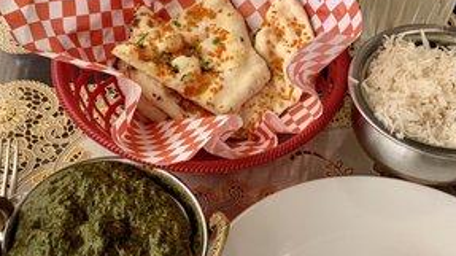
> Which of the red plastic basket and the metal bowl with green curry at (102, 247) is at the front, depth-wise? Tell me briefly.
The metal bowl with green curry is in front.
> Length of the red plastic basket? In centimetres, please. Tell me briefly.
21.1cm end to end.
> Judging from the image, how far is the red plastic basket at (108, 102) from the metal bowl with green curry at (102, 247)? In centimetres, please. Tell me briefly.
18.3cm
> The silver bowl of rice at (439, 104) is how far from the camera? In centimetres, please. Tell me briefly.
Roughly 64.7cm.
